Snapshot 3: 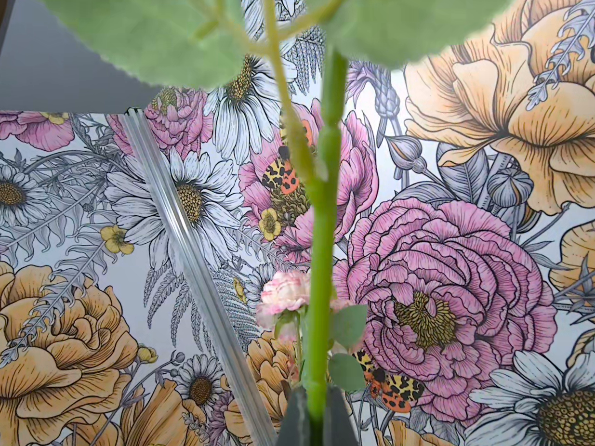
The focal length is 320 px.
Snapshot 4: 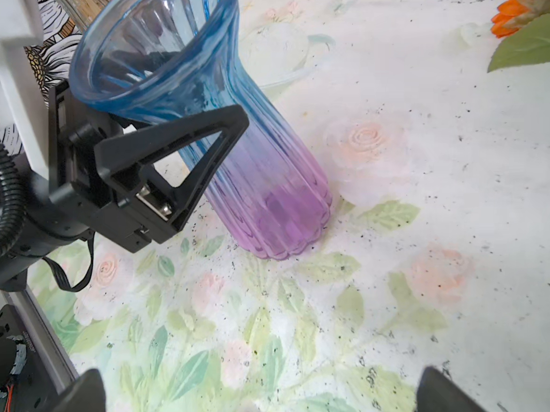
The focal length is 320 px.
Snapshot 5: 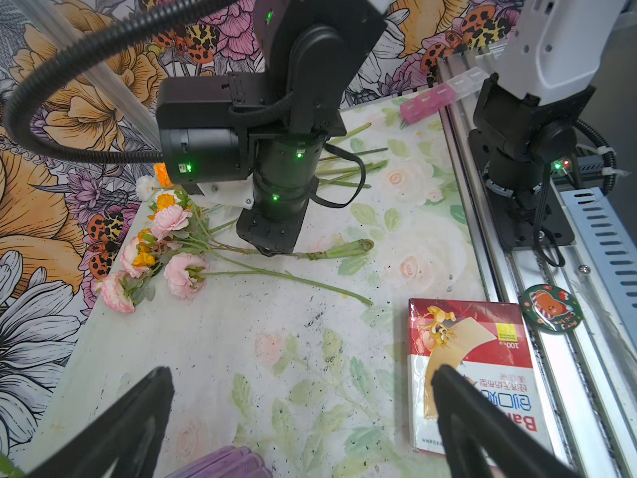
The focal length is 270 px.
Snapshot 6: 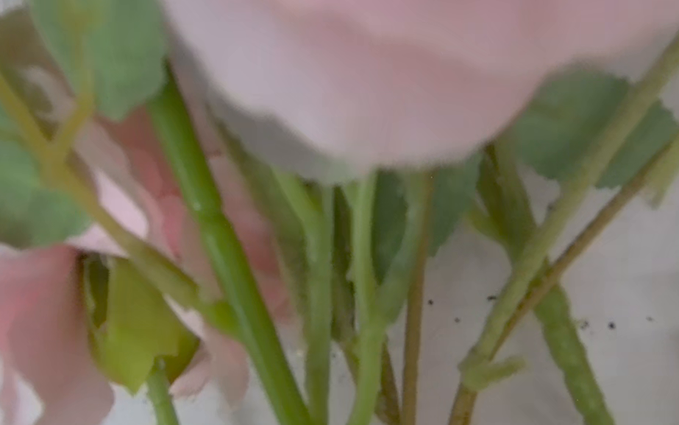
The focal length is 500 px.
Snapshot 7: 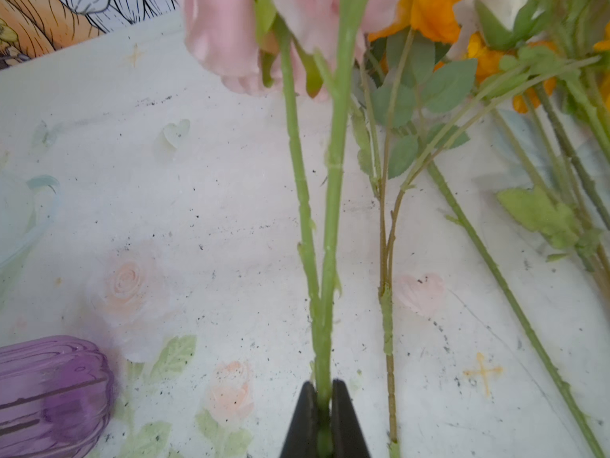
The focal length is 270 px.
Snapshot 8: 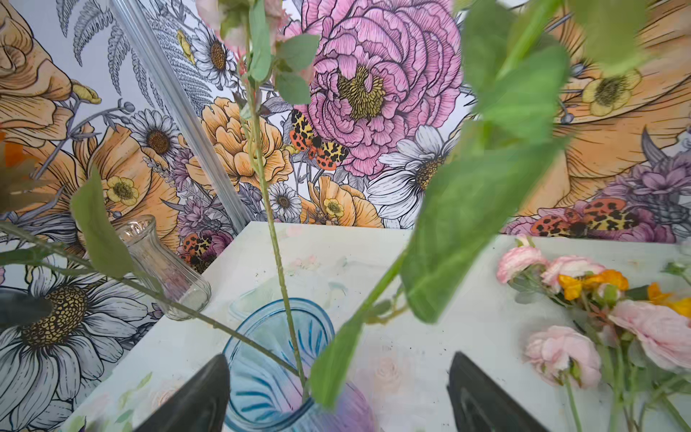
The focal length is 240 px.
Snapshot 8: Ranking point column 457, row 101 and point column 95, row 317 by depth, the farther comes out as point column 95, row 317.
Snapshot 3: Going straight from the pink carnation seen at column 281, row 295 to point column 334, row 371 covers 92 mm.
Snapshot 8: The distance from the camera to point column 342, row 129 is 539 mm.
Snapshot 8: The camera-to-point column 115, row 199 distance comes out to 538 mm.
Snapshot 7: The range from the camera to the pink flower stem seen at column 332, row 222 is 80 mm.
